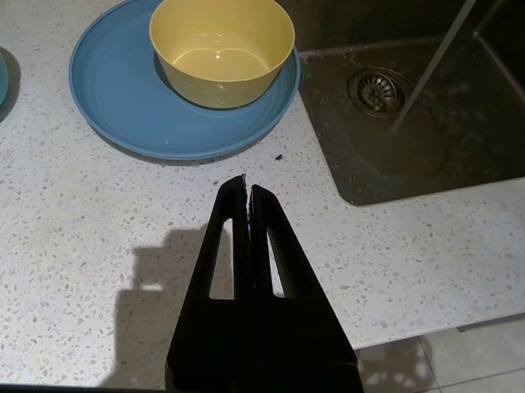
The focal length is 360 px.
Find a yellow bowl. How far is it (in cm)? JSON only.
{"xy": [223, 40], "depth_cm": 34.9}
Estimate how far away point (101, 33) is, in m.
0.338
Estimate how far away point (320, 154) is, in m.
0.313
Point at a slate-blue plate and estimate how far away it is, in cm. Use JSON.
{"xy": [169, 129], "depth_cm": 31.0}
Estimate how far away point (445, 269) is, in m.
0.269
